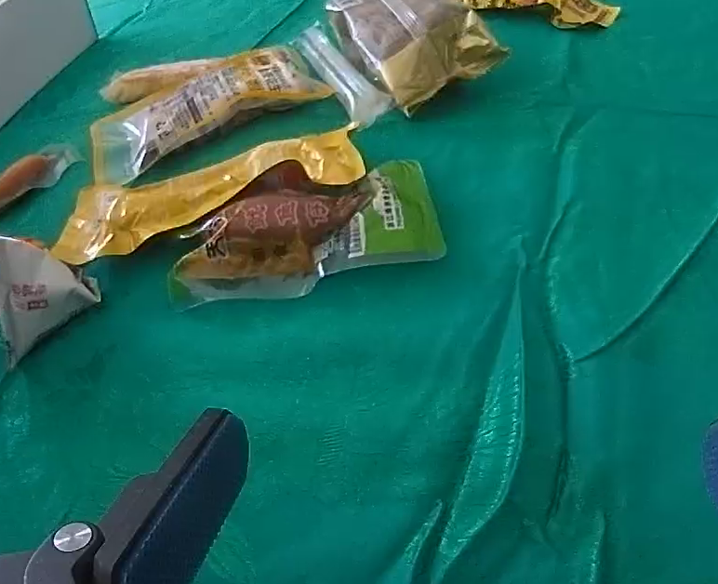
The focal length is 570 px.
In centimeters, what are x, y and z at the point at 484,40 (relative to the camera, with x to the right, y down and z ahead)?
(6.6, -13.9, 29.2)

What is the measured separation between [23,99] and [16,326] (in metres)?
0.357

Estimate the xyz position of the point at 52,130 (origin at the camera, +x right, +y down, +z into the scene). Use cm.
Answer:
(-25.8, -12.4, 41.3)

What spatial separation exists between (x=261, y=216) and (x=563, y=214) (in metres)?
0.131

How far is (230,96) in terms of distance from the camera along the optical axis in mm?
327

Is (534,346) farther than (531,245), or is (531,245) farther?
(531,245)

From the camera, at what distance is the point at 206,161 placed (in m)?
0.320

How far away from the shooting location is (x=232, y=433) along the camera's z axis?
113mm

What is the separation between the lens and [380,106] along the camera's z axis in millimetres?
311

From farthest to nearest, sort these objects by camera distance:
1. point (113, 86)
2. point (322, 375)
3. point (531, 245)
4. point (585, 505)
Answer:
point (113, 86) > point (531, 245) > point (322, 375) > point (585, 505)

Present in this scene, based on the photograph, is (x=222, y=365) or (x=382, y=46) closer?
(x=222, y=365)

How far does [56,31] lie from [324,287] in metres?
0.476

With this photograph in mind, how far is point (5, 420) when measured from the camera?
0.220m

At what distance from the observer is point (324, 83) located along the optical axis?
338 mm

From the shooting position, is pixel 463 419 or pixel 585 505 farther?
pixel 463 419

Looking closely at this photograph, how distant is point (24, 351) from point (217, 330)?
0.099 meters

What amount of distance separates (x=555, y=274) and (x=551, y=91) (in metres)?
0.149

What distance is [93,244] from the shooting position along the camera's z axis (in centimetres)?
26.5

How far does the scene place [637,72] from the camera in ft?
1.033

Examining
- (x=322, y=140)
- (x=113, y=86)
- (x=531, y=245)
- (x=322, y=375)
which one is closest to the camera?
(x=322, y=375)

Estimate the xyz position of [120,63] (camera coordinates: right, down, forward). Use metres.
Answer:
(-0.233, -0.206, 0.479)

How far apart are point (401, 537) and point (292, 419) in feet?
0.189

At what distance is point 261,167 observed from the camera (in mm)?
275
